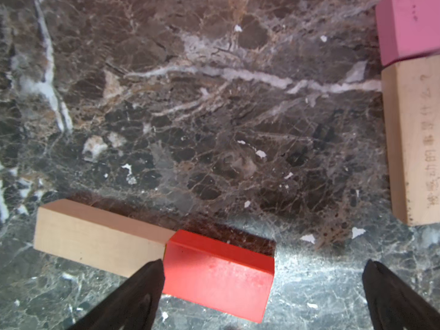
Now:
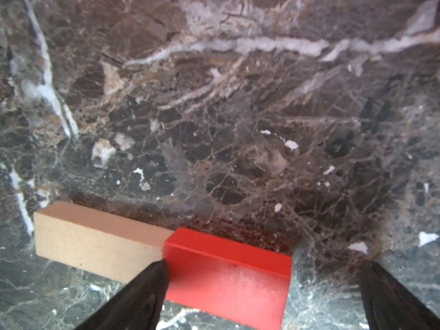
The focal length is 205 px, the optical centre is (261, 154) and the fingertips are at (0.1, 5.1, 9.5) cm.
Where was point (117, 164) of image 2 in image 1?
[107, 158]
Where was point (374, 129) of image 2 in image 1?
[322, 147]
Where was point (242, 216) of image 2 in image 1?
[217, 210]
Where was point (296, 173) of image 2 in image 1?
[263, 176]
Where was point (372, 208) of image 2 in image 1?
[319, 207]
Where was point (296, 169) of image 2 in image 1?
[264, 174]
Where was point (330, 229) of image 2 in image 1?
[287, 223]
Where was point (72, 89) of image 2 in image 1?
[72, 90]
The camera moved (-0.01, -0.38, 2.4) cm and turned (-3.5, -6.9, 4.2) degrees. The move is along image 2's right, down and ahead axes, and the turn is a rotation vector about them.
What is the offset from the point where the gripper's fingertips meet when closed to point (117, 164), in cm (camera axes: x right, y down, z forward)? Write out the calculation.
Same point in image 1: (107, 158)
Lens distortion: small
Without the rotation = (107, 158) rotated by (3.5, 6.9, -4.2) degrees = (143, 155)
Shift in x = 143 - 117 = 26 px
Pixels from centre = 143 - 261 = -118 px
Depth = (focal length * move right - pixels from centre * move ahead) / shift = (205 * (-0.01) - (-118) * 2.4) / 26 = (-2.05 - (-283.2)) / 26 = 281.15 / 26 = 10.8 cm
Right of the camera = (x - centre x) * depth / focal length = (117 - 261) * 10.8 / 205 = -7.6 cm
Down from the camera = (y - centre y) * depth / focal length = (164 - 154) * 10.8 / 205 = 0.5 cm
From the fingertips = (right, down, depth) - fingertips = (-7.6, 0.5, 10.8) - (0.1, 5.1, 9.5) = (-7.7, -4.6, 1.3) cm
Would closing now pinch that exact spot? no
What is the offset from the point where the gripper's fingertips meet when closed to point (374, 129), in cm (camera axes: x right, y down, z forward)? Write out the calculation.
Same point in image 1: (322, 147)
Lens distortion: small
Without the rotation = (322, 147) rotated by (3.5, 6.9, -4.2) degrees = (349, 128)
Shift in x = 349 - 374 = -25 px
Pixels from centre = 349 - 261 = 88 px
Depth = (focal length * move right - pixels from centre * move ahead) / shift = (205 * (-0.01) - 88 * 2.4) / (-25) = (-2.05 - 211.2) / (-25) = -213.25 / (-25) = 8.5 cm
Right of the camera = (x - centre x) * depth / focal length = (374 - 261) * 8.5 / 205 = 4.7 cm
Down from the camera = (y - centre y) * depth / focal length = (129 - 154) * 8.5 / 205 = -1.0 cm
From the fingertips = (right, down, depth) - fingertips = (4.7, -1.0, 8.5) - (0.1, 5.1, 9.5) = (4.6, -6.1, -1.0) cm
Would closing now pinch that exact spot? no
